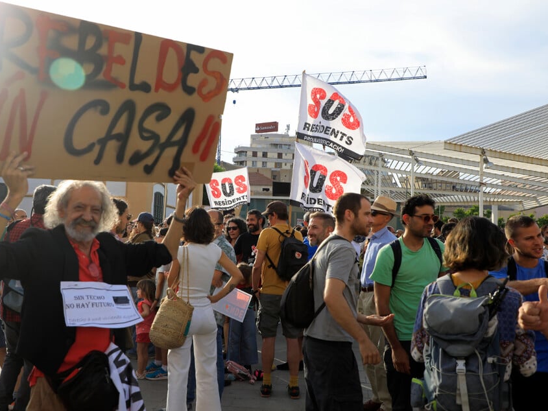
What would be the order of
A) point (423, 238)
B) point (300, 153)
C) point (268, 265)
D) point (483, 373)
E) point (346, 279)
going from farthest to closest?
point (300, 153), point (268, 265), point (423, 238), point (346, 279), point (483, 373)

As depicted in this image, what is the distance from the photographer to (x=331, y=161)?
27.6 ft

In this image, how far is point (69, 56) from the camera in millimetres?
2970

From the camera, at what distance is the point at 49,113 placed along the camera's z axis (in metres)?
2.94

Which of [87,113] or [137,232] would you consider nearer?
[87,113]

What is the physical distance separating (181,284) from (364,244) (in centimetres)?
600

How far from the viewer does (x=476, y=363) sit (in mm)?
2681

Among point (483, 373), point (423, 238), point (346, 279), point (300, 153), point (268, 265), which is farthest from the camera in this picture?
point (300, 153)

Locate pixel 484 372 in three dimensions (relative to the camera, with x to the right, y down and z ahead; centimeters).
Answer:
(99, 78, 267)

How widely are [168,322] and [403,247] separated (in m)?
1.89

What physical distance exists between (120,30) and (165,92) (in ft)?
1.35

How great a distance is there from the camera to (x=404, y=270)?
13.4 ft

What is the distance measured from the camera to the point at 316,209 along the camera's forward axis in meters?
8.31

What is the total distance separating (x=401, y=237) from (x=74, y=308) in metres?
2.56

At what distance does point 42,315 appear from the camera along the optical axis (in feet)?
8.72

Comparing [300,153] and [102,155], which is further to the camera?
[300,153]

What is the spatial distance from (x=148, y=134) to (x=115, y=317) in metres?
1.05

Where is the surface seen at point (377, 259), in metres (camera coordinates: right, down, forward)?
(0.76, 0.40, 4.17)

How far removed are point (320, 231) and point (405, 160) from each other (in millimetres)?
19964

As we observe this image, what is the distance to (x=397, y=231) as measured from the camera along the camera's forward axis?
14120mm

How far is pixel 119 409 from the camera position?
2683 millimetres

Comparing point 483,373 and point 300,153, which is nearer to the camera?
point 483,373

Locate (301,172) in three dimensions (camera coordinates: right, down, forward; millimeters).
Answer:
(397, -475, 8099)
